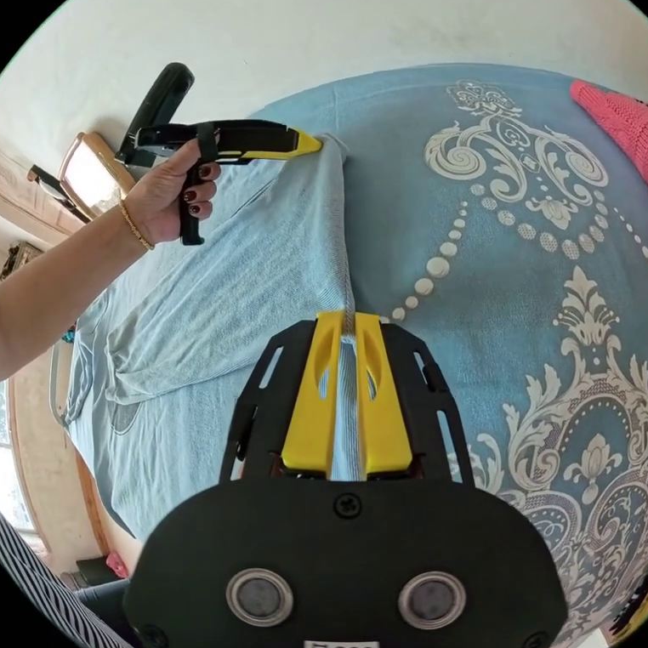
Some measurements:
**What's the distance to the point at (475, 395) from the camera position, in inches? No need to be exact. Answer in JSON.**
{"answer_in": 7}

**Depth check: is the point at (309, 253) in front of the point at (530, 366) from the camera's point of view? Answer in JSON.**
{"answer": false}

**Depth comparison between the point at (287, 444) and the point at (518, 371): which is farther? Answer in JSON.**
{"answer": "point at (518, 371)"}

